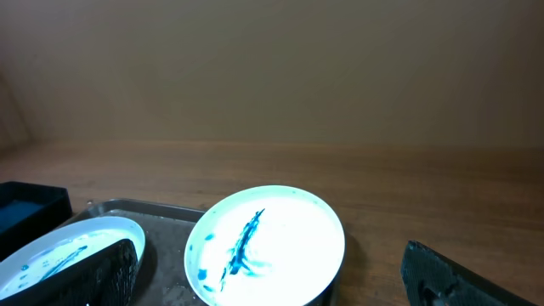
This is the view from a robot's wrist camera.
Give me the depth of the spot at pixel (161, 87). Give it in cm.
67.4 cm.

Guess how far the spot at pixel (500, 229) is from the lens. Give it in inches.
13.5 in.

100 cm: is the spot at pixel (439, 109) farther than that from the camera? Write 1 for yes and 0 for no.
0

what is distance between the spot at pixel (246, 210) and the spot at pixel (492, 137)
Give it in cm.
50.4 cm.

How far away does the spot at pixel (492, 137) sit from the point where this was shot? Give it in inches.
21.1 in.

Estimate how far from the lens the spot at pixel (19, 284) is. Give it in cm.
32.9 cm.

